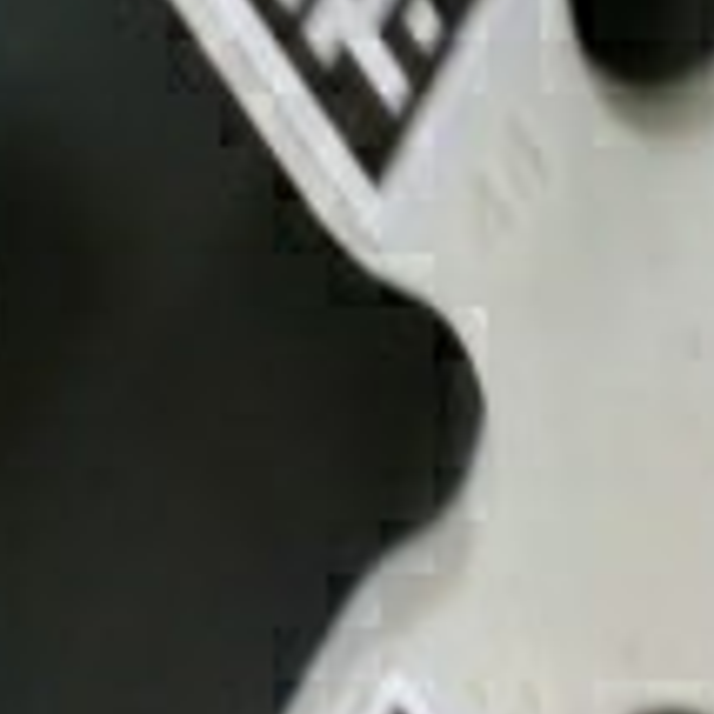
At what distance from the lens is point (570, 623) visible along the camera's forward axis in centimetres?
12.1

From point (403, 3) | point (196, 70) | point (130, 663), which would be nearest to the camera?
point (403, 3)

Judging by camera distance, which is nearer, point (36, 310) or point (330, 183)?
point (330, 183)

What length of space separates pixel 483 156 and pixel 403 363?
0.052 meters

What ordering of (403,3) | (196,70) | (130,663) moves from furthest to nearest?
(130,663), (196,70), (403,3)

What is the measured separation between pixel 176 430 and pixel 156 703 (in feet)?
0.093

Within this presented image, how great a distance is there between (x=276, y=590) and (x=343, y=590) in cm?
1.1

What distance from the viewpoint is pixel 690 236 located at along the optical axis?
0.110m

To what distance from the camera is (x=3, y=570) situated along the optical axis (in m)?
0.171

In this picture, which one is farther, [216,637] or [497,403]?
[216,637]

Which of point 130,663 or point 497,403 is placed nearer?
point 497,403

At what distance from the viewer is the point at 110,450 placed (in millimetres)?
166

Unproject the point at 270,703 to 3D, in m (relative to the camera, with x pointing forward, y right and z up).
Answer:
(0.174, -0.014, -0.032)

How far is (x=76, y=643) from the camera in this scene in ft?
0.569

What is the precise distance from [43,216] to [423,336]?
0.057 m

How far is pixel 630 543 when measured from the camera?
0.387 ft

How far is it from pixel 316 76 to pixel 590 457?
3.8 centimetres

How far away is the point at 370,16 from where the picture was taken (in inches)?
4.26

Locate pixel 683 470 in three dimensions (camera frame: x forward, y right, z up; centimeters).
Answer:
(11.5, 3.6, -0.7)

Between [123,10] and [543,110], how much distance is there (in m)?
0.069

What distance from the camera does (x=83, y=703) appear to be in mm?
176

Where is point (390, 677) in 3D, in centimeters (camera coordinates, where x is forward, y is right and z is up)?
(12.5, 0.4, -2.1)

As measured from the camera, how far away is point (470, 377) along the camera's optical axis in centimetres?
16.0
